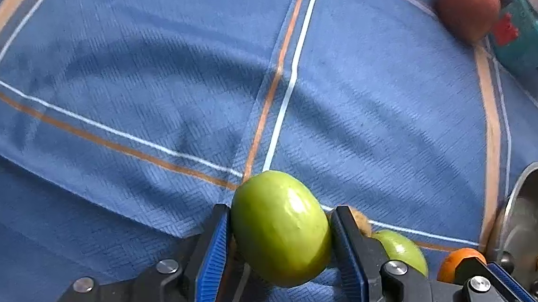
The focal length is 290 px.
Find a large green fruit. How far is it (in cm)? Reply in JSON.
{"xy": [279, 223], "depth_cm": 10.6}
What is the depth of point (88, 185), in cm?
12.4
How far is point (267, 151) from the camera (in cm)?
15.8
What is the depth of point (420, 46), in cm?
22.5
